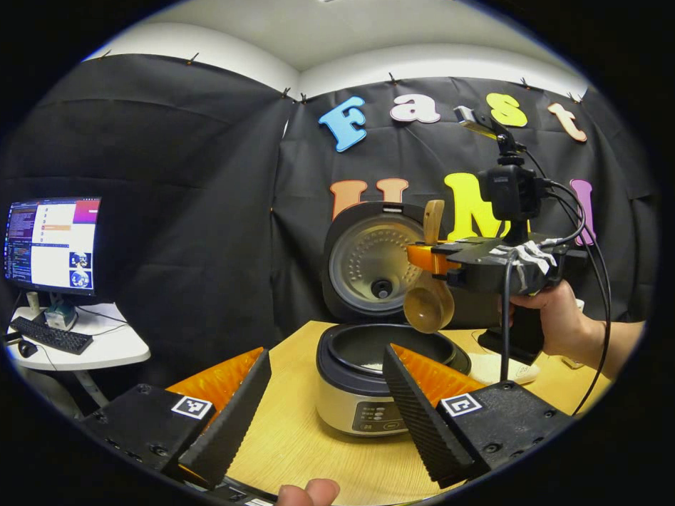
How far away does the rice cooker seen at [367, 395] sit from the point where this was shot?
Answer: Approximately 19.8cm
Which of the dark inner pot seen at [374, 346] or pixel [187, 110] is the shorter distance from the camera?
Answer: The dark inner pot seen at [374, 346]
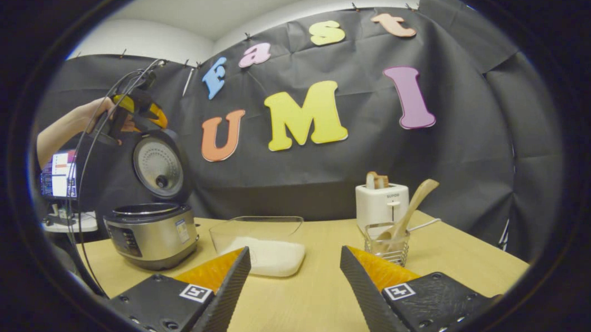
How far away does pixel [214, 91] sit from the point where this was shot?
Answer: Approximately 105.8cm
Which of the wooden table seen at [299, 311] or pixel [342, 142] is the shorter distance from the camera?
Answer: The wooden table seen at [299, 311]
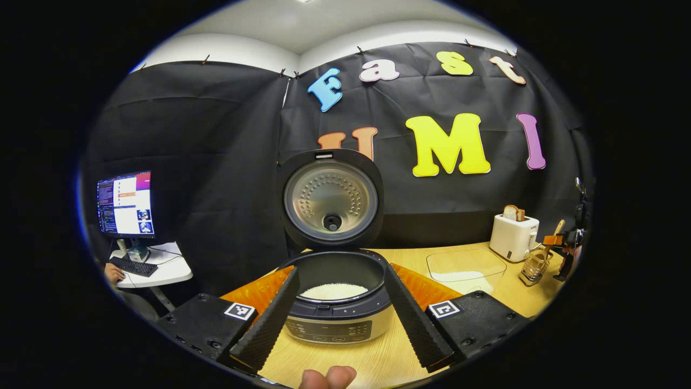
How far away does the rice cooker seen at [337, 302] sit from the point where this was shot?
Answer: Approximately 18.0cm
Which of pixel [341, 78] or pixel [257, 297] is the shorter distance from the camera?
Answer: Pixel [257, 297]
